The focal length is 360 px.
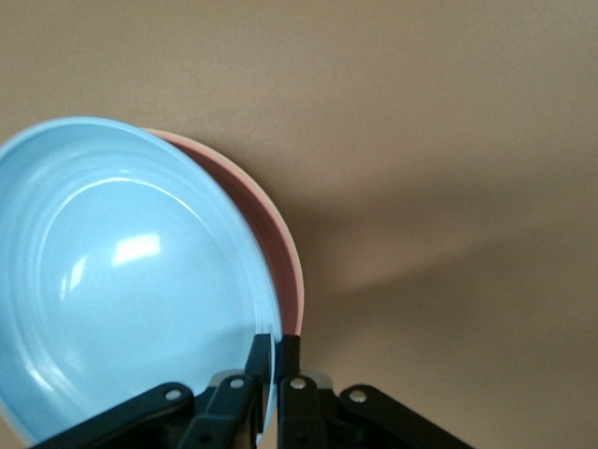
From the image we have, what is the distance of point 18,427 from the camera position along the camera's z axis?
0.581 ft

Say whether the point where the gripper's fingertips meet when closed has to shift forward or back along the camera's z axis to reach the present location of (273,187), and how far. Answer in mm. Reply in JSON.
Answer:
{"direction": "forward", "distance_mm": 64}

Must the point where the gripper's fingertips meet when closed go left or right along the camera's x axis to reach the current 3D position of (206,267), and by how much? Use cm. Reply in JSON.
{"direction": "left", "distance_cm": 3.2}

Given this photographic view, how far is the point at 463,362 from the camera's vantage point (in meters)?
0.242

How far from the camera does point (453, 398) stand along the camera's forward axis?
0.247 metres

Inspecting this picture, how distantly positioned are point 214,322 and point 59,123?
0.106 m

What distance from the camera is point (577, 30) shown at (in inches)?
8.15

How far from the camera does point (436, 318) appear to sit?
238 millimetres

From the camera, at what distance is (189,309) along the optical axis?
170mm

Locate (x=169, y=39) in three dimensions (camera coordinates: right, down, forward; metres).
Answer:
(-0.079, -0.112, 0.216)

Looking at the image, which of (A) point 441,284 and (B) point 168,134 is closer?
(B) point 168,134

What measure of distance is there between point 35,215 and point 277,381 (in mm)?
135

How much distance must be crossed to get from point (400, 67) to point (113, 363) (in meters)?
0.225

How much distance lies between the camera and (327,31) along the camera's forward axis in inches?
8.34

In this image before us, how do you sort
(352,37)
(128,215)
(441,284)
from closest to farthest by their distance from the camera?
(128,215), (352,37), (441,284)

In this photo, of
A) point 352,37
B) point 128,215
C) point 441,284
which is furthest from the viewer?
point 441,284

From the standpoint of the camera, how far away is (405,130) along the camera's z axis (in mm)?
219

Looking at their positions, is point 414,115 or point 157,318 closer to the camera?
point 157,318

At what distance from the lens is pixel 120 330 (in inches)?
6.92

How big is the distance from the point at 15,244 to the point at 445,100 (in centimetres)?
24.1

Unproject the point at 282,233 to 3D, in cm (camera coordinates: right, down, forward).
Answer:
(-1.0, 0.4, 19.9)

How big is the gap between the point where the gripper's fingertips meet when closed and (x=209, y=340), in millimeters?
34

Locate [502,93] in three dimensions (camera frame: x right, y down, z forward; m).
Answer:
(0.120, -0.079, 0.214)

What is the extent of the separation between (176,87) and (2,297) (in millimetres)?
145

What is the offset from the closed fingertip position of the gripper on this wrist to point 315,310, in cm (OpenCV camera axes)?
(2.0, -0.4, 7.6)

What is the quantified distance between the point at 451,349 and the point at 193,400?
0.187 meters

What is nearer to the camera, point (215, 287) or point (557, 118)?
point (215, 287)
